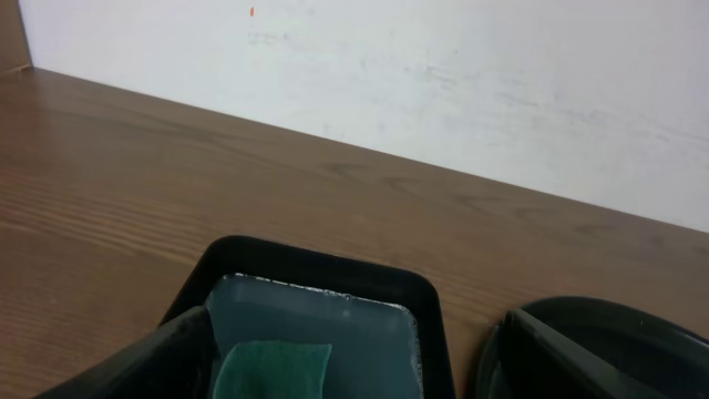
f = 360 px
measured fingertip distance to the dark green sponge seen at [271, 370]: 15.3 centimetres
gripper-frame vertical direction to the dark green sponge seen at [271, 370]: down
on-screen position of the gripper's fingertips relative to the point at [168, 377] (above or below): above
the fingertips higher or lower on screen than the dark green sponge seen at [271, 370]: higher
